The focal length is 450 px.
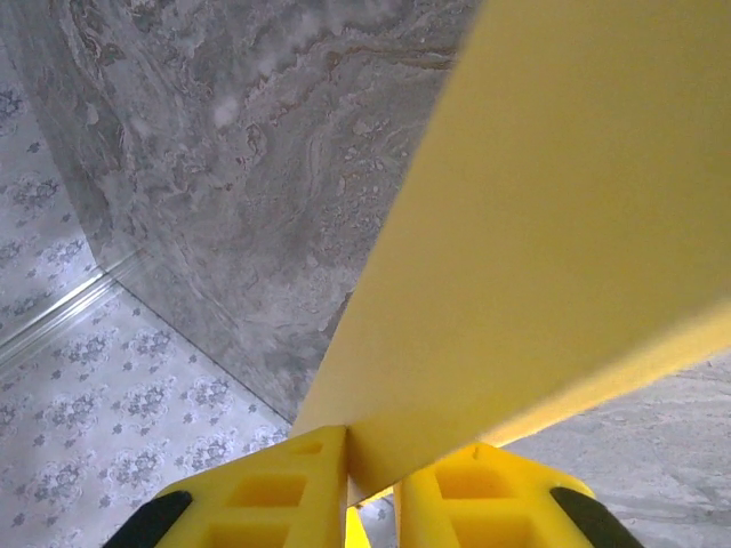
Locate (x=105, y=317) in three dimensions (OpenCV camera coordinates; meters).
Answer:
(-0.390, 0.065, 0.660)

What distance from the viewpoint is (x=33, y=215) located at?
51.6cm

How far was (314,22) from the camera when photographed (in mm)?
202

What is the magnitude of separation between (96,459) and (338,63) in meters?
0.585

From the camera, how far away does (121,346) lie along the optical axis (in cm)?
64.4

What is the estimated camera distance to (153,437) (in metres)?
0.590

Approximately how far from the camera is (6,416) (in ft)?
1.833

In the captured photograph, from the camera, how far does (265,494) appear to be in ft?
0.237

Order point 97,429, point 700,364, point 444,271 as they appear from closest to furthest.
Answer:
1. point 444,271
2. point 700,364
3. point 97,429

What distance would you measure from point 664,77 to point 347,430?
0.074 meters

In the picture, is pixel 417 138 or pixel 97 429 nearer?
pixel 417 138

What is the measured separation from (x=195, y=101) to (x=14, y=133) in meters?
0.286

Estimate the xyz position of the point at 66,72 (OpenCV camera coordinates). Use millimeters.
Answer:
(-242, -163, 356)

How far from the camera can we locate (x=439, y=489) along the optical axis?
6.5 cm

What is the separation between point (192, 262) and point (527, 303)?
452 mm

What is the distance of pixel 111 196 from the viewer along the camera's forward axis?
0.466m

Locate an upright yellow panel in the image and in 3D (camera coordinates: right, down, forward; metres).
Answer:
[547, 227], at (0.018, -0.005, 0.045)

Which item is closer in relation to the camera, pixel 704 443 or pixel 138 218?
pixel 704 443
